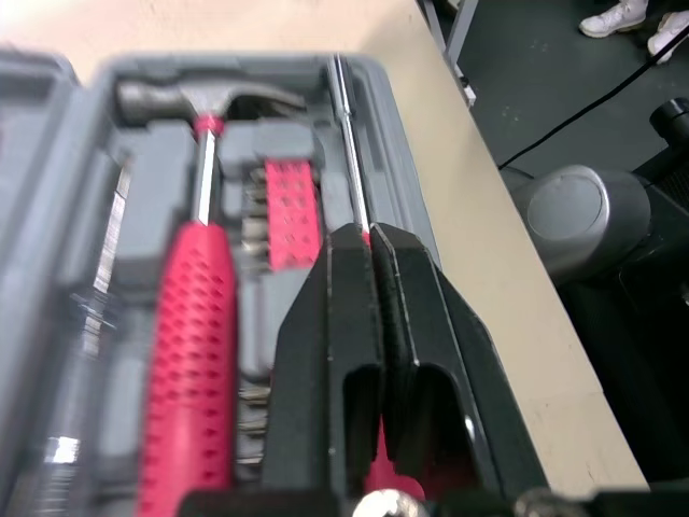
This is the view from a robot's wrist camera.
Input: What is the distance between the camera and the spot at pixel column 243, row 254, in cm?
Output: about 12.7 cm
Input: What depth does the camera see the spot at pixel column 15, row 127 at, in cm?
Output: about 14.2 cm
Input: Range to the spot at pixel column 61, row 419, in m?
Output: about 0.103 m
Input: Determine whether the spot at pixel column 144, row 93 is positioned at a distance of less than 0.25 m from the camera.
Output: yes
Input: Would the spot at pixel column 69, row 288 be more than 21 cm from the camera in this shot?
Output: no
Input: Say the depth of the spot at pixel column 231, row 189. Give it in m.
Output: about 0.141 m
